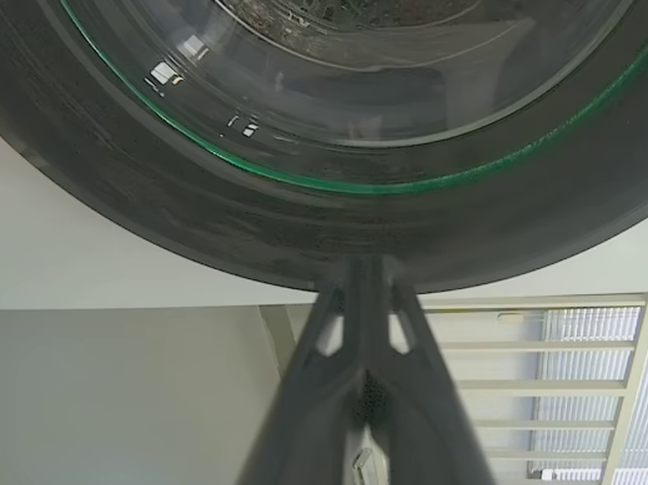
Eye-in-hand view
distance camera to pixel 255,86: 37.0cm
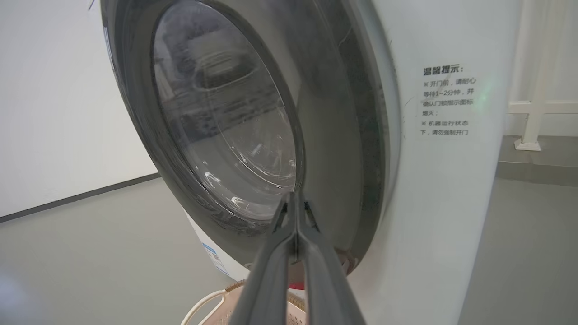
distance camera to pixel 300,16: 13.9cm
